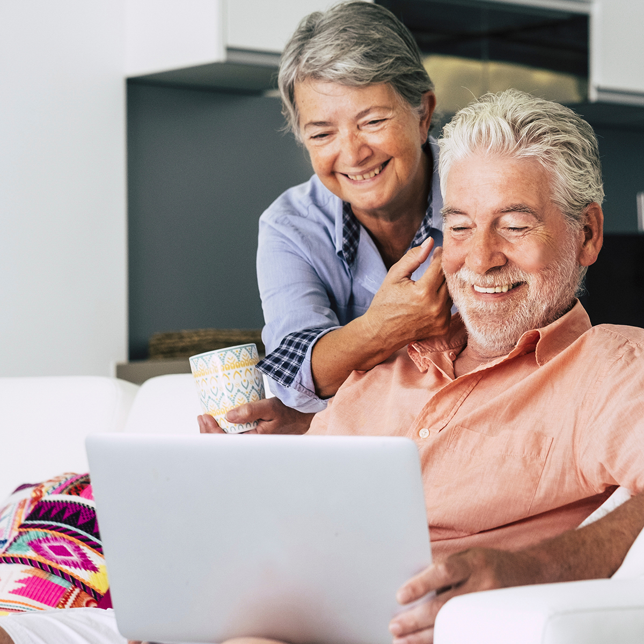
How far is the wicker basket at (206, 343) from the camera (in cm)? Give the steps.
Edge pixels: (148, 344), (262, 342)
Real span: about 29.8 cm
Apparent span = sqrt((262 - 148)^2 + (344 - 342)^2) = 114 px
Focal length: about 1160 px
Distance from the camera = focal length * real span / apparent span = 1160 * 29.8 / 114 = 303.2 cm
